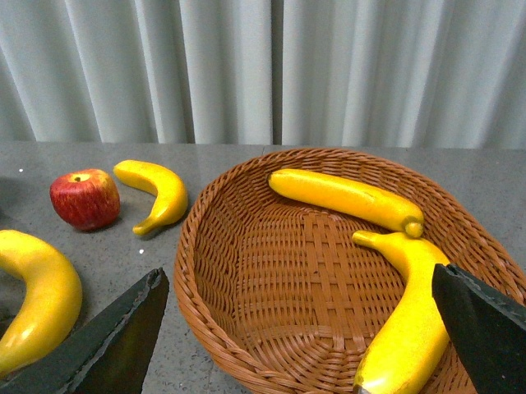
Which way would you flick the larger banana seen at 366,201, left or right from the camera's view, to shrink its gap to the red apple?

left

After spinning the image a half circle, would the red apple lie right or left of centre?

right

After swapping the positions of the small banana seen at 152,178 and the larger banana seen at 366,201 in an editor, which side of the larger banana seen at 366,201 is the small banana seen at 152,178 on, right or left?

right

